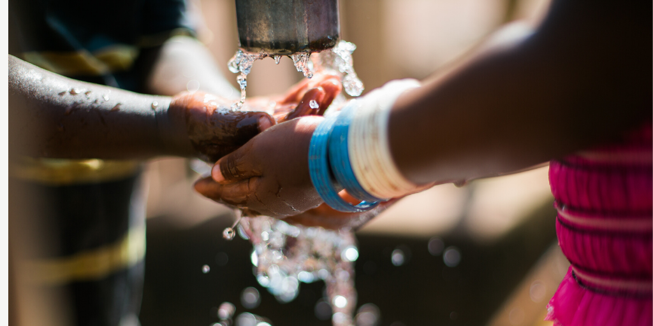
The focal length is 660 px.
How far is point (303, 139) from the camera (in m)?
0.342
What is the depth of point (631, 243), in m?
0.292
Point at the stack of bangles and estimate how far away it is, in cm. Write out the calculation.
Position in the image: (359, 153)
Opposite edges: (339, 210), (386, 83)
Size in pixels = √((386 - 339)² + (210 - 83)²) = 135 px
Physical size ≈ 6.6 cm
Distance from the camera = focal length × physical size / size in pixels = 660 × 6.6 / 135 = 32.3 cm
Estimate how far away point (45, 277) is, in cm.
45.2
